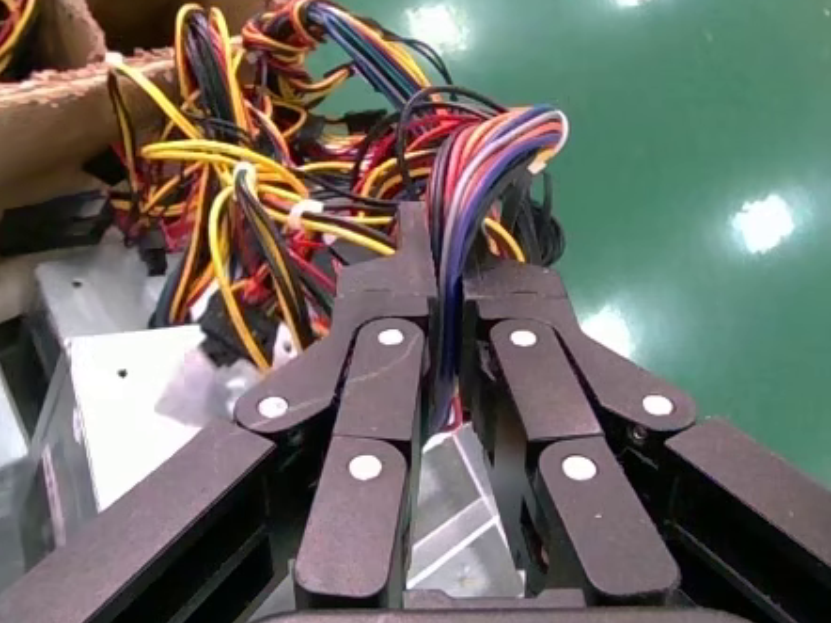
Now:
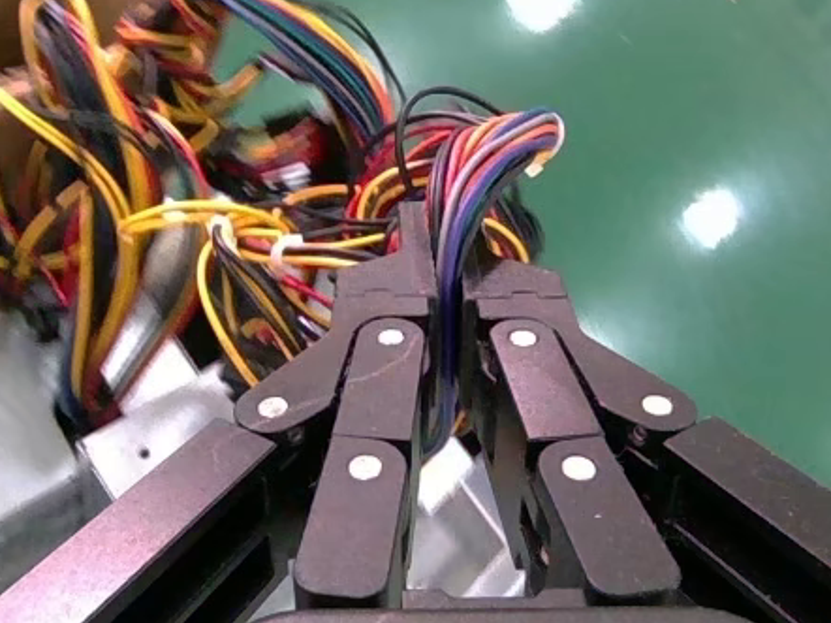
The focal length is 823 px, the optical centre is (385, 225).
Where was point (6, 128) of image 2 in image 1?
[143, 94]
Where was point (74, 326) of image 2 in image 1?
[179, 271]
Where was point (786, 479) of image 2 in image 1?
on the gripper
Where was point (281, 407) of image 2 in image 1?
on the gripper
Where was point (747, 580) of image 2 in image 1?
on the gripper
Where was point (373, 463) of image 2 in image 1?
on the gripper
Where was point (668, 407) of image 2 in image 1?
on the gripper
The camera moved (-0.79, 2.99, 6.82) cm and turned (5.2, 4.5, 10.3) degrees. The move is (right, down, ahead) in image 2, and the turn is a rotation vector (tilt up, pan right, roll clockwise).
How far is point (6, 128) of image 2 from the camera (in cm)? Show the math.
In image 1: (143, 94)
Lens distortion: small
With the camera's turn undone = (143, 94) rotated by (-5.2, -4.5, -10.3) degrees = (60, 219)
Disparity in y = 219 - 128 = 91 px
Pixels from centre = 219 - 225 = -6 px
Depth = (focal length * move down - pixels from centre * move ahead) / disparity = (823 * 2.99 - (-6) * 6.82) / 91 = (2460.77 - (-40.92)) / 91 = 2501.69 / 91 = 27.5 cm
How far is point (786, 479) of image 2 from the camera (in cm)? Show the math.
In image 1: it moves with the camera, so can't triangulate
Depth ~ 8.8 cm
